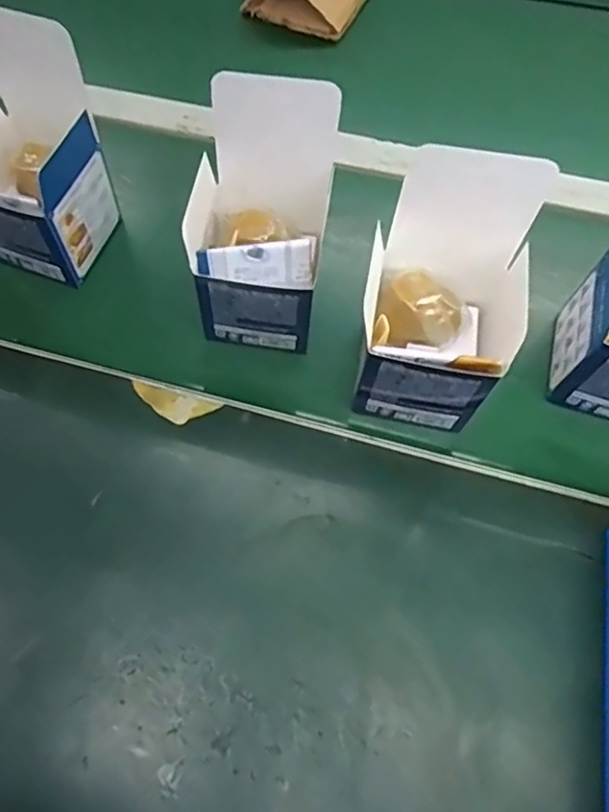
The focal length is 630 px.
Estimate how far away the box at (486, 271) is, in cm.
40.5
